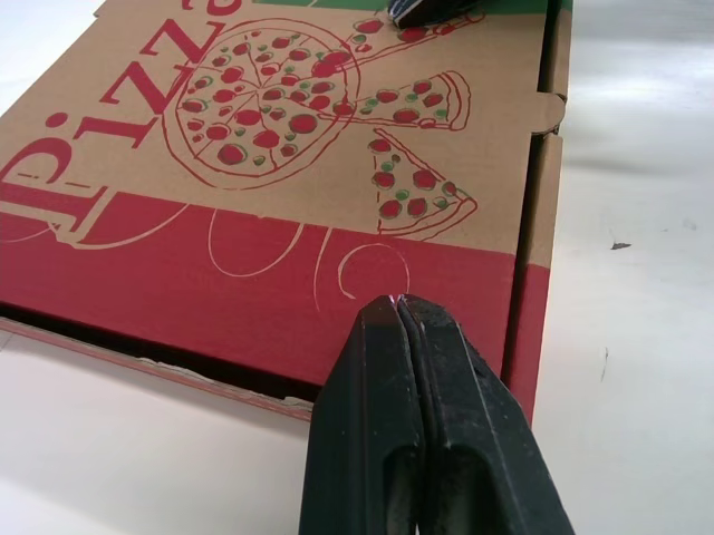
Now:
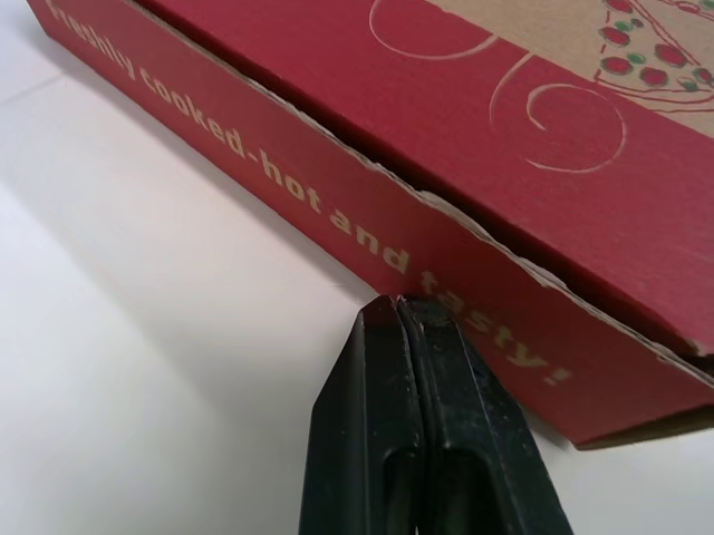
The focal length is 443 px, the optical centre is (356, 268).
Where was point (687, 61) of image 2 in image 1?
[436, 180]
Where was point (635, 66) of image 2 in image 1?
[403, 203]
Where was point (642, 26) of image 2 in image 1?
[399, 159]
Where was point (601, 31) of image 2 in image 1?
[373, 179]
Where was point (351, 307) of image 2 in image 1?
[289, 441]
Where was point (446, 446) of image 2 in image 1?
on the gripper
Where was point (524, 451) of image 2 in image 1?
on the gripper
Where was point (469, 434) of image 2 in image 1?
on the gripper
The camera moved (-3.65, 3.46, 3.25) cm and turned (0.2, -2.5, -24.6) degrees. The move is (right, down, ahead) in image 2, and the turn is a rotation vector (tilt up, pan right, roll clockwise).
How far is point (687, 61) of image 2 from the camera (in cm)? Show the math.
In image 1: (436, 180)
Lens distortion: small
Corrected for the turn = (436, 180) rotated by (-0.2, 2.5, 24.6) degrees = (485, 226)
Shift in x = 485 - 687 = -202 px
Pixels from centre = 485 - 356 = 129 px
Depth = (focal length * move right - pixels from centre * move ahead) / shift = (443 * (-3.65) - 129 * 3.25) / (-202) = (-1616.95 - 419.25) / (-202) = -2036.2 / (-202) = 10.1 cm
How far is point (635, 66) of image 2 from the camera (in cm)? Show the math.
In image 1: (403, 203)
Lens distortion: small
Corrected for the turn = (403, 203) rotated by (-0.2, 2.5, 24.6) degrees = (445, 234)
Shift in x = 445 - 635 = -190 px
Pixels from centre = 445 - 356 = 89 px
Depth = (focal length * move right - pixels from centre * move ahead) / shift = (443 * (-3.65) - 89 * 3.25) / (-190) = (-1616.95 - 289.25) / (-190) = -1906.2 / (-190) = 10.0 cm
